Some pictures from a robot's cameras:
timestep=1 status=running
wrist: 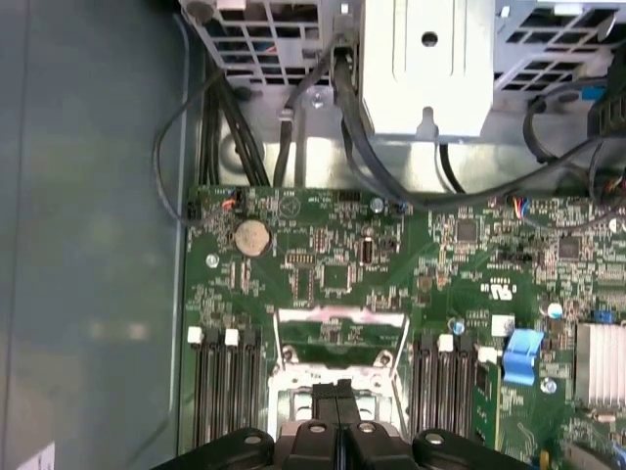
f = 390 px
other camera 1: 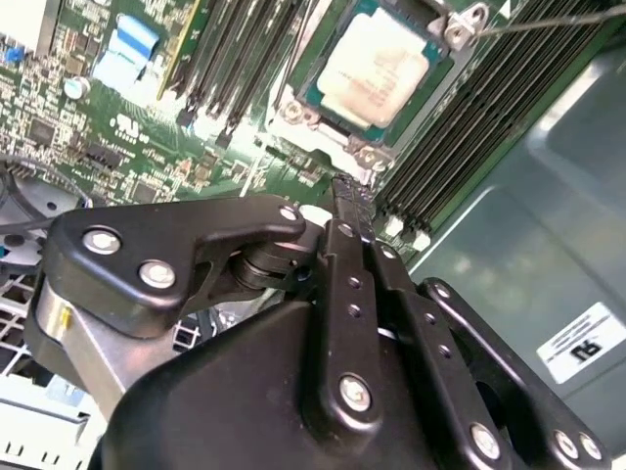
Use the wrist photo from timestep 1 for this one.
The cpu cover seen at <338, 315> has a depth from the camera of 223 mm.
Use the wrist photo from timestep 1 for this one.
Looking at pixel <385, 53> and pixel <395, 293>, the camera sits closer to pixel <385, 53>.
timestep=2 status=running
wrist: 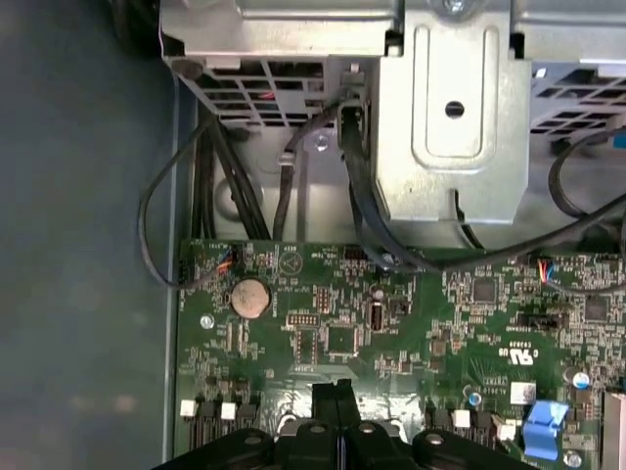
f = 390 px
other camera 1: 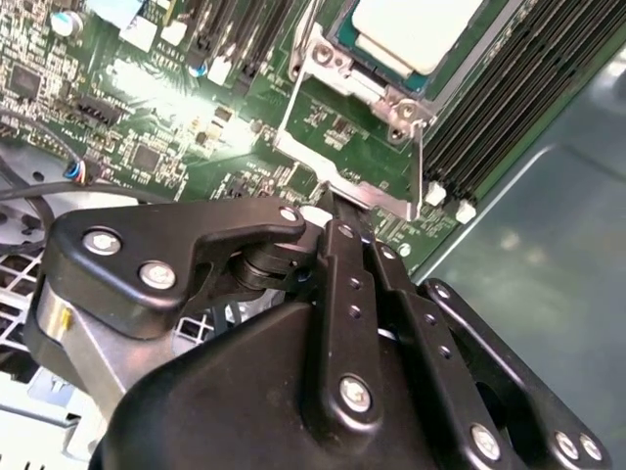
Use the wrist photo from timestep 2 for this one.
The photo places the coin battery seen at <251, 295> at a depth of 201 mm.
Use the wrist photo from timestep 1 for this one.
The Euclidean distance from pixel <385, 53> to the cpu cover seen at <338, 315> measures 138 mm.
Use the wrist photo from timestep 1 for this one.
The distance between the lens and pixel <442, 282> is 221 mm.
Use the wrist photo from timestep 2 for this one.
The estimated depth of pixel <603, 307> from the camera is 200 mm.
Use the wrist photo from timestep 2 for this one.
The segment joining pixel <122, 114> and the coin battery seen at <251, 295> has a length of 103 mm.
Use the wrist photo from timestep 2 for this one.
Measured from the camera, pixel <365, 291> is 205 mm away.
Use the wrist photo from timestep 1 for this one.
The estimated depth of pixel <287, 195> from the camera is 227 mm.
